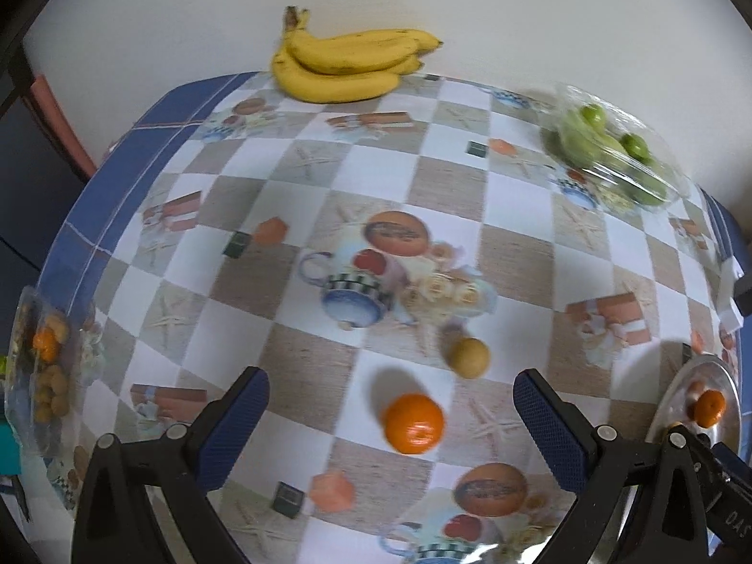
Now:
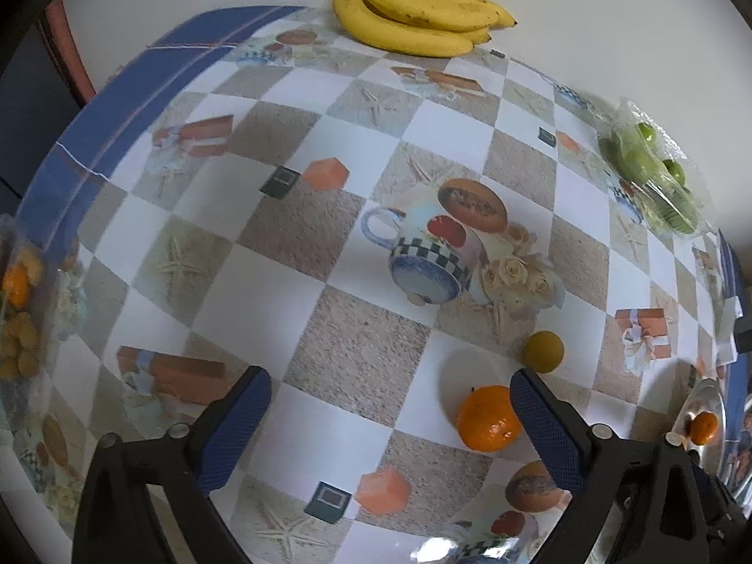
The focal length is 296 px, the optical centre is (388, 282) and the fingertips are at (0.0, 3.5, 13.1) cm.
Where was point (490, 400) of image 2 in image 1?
[409, 408]
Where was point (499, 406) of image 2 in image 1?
[417, 413]
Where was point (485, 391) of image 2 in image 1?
[405, 399]
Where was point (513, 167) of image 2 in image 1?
[438, 188]
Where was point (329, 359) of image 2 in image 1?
[278, 381]
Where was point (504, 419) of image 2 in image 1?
[424, 424]
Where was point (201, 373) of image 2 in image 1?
[190, 399]
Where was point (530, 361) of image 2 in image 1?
[458, 368]
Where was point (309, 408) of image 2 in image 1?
[266, 421]
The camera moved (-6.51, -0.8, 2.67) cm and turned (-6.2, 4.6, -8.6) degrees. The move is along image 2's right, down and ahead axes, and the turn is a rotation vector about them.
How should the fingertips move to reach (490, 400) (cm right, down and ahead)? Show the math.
Match in image 1: (409, 408)
Lens distortion: too large to triangulate
Estimated depth: about 13.4 cm
Right of the camera: about 5.1 cm
Down from the camera: about 5.9 cm
From the fingertips = (right, down, depth) - fingertips = (5.1, 5.9, 13.4) - (0.0, 3.5, 13.1) = (5.1, 2.4, 0.3) cm
Would the fingertips close on that exact spot? no
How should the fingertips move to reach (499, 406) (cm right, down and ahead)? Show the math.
Match in image 1: (417, 413)
Lens distortion: too large to triangulate
Estimated depth: about 13.1 cm
Right of the camera: about 5.5 cm
Down from the camera: about 6.2 cm
From the fingertips = (right, down, depth) - fingertips = (5.5, 6.2, 13.1) - (0.0, 3.5, 13.1) = (5.5, 2.7, 0.0) cm
Would the fingertips close on that exact spot? no
